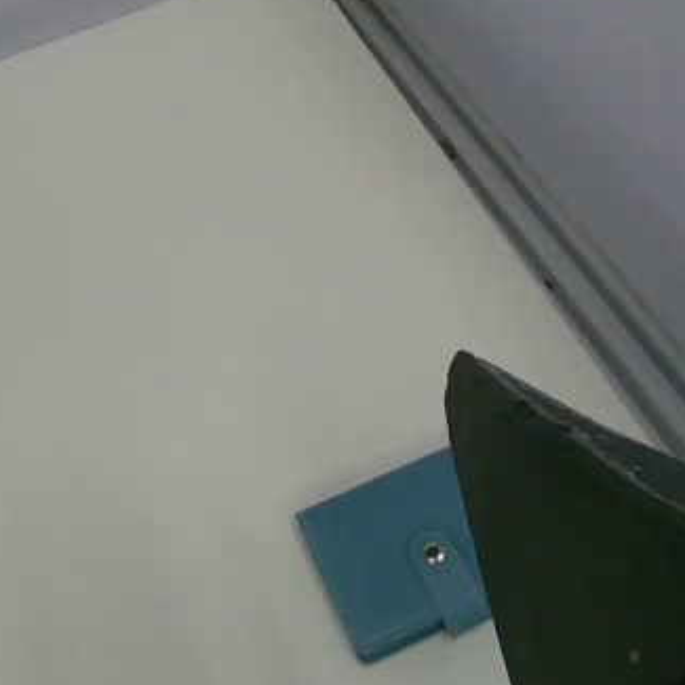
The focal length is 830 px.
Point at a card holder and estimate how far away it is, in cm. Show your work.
Location: (399, 563)
Edge pixels: (370, 481), (435, 632)
Span in pixels = sqrt((435 - 370)^2 + (632 - 481)^2) = 164 px
Actual span: about 7.7 cm
Depth = focal length * actual span / span in pixels = 830 * 7.7 / 164 = 39.0 cm
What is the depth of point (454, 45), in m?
0.64
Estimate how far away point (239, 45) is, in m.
0.69
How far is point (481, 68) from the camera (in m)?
0.60
